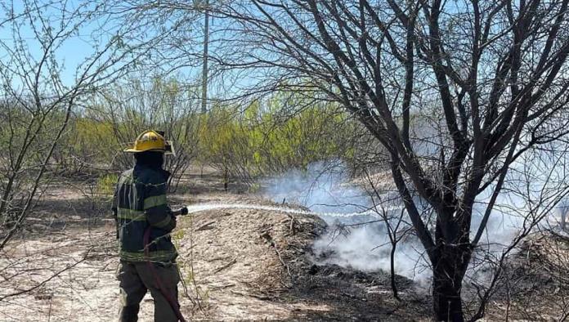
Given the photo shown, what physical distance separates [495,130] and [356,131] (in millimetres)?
1070

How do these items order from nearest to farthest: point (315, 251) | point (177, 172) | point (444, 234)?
point (444, 234)
point (315, 251)
point (177, 172)

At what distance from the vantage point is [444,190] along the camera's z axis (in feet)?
14.3

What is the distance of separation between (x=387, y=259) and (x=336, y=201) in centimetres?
111

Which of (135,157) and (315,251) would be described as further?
(315,251)

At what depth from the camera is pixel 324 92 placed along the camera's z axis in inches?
166

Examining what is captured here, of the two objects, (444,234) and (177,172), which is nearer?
(444,234)

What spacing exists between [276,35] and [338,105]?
2.34 feet

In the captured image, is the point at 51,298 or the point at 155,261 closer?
the point at 155,261

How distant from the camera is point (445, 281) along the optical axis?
4621 millimetres

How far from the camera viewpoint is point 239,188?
1692 cm

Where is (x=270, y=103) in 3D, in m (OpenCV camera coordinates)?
(-0.14, -0.56, 5.46)

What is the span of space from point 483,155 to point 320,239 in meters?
3.90

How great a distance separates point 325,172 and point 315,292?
1525 mm

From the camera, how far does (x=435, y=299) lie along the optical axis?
4.78 metres

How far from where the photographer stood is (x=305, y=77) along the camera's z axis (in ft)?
13.9

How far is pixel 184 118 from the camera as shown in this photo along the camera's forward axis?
14.4 meters

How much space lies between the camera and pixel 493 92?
3.91 meters

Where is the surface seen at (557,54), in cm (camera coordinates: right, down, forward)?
(188, -73, 388)

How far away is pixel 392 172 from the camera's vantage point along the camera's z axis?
4.88 meters

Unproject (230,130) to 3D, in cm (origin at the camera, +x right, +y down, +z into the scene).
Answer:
(-138, -79, 1446)

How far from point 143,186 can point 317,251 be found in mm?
3888

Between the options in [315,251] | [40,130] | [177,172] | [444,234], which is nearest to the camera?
[40,130]
